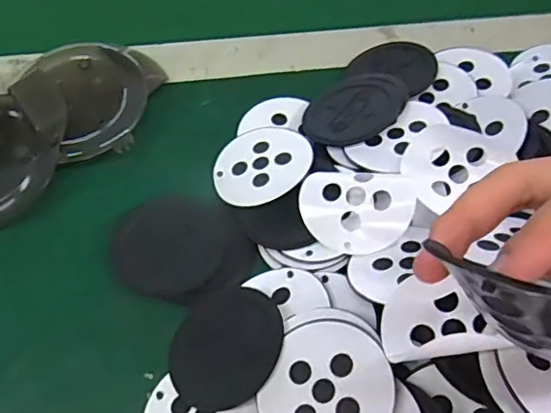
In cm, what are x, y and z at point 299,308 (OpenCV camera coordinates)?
(1.2, 5.2, 27.6)

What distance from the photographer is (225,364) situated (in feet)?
0.88

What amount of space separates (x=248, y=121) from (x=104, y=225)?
0.371 ft

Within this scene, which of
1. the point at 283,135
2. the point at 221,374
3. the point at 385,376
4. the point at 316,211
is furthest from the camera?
the point at 283,135

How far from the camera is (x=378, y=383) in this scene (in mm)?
235

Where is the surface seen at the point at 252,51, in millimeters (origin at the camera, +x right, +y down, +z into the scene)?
(-17, -114, 402)

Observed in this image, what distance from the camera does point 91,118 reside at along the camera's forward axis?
1.136 ft

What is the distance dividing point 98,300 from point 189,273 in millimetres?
51

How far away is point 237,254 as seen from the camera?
1.013ft

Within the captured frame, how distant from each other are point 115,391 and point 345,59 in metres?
0.26

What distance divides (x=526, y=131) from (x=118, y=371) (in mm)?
253

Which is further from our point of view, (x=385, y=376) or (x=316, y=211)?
(x=316, y=211)

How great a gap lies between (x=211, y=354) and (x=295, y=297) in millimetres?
51

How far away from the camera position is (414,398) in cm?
23.2

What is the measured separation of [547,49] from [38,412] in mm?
393

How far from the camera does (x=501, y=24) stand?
16.08 inches

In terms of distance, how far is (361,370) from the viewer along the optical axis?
0.789 feet

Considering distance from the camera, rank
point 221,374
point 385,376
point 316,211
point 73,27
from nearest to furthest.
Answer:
point 385,376
point 221,374
point 316,211
point 73,27

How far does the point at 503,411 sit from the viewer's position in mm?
214

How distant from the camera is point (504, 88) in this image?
355 millimetres

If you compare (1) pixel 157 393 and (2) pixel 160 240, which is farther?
(2) pixel 160 240

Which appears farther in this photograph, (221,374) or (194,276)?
(194,276)

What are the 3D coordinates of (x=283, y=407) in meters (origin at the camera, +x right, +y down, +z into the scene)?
(0.004, 0.090, 0.245)
